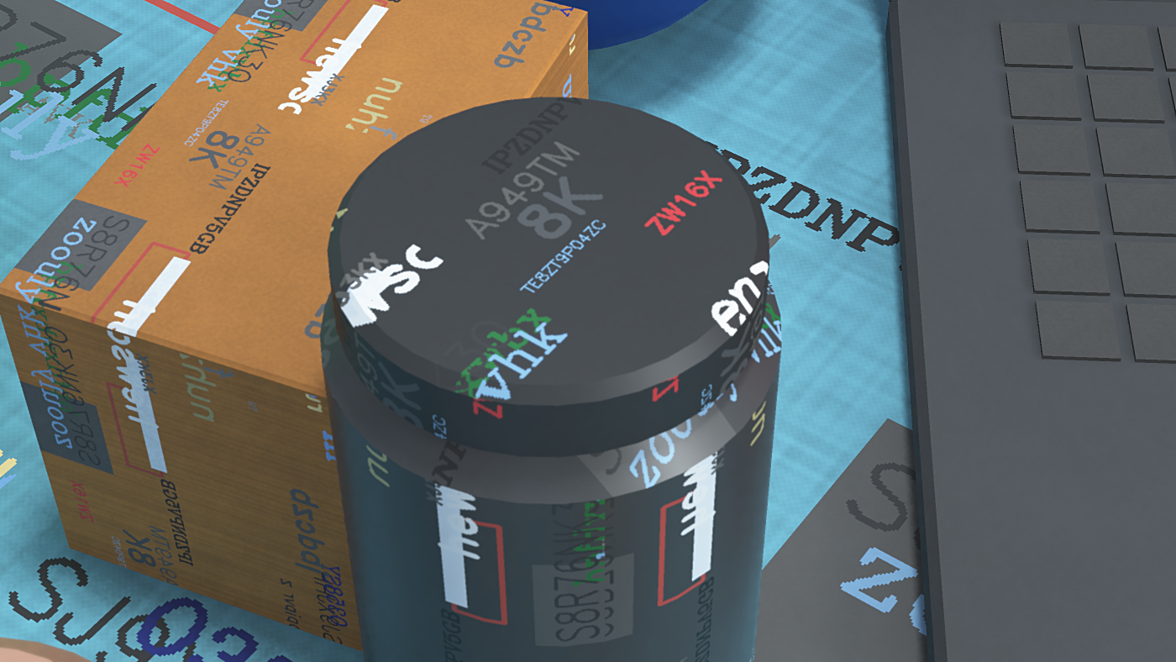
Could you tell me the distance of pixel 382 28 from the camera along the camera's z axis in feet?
1.357

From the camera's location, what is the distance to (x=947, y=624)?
1.278ft

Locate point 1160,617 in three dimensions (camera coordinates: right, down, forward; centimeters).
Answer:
(10.6, 5.3, 39.0)

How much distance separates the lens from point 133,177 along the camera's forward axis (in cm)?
38.4

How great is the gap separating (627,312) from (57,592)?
0.537 feet

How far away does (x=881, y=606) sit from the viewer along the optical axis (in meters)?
0.407

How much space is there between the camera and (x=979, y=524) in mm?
406

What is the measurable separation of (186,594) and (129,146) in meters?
0.088

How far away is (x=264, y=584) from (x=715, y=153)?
132 mm

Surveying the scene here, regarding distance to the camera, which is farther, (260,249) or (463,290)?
(260,249)

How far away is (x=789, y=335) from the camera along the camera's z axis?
1.500 ft

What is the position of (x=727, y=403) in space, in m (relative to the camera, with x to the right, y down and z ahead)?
(0.021, 0.011, 0.311)

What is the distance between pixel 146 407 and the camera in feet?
1.217

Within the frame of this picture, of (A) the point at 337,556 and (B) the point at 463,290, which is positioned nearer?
(B) the point at 463,290

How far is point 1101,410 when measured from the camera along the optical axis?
0.426m

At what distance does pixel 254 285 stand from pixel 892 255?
0.167 metres
